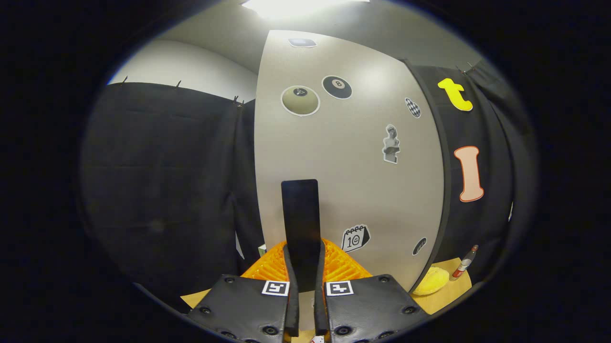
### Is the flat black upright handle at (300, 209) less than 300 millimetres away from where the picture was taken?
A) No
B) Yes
B) Yes

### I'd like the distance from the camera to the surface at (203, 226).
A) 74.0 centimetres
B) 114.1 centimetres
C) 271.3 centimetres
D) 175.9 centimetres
A) 74.0 centimetres

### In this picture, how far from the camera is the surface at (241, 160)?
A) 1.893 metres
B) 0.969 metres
B) 0.969 metres

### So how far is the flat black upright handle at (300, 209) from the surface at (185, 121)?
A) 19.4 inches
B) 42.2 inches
B) 42.2 inches

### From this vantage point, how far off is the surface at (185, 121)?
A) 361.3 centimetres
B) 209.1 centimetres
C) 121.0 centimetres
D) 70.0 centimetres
D) 70.0 centimetres

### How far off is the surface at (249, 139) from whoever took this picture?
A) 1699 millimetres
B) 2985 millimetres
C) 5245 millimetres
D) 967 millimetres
D) 967 millimetres

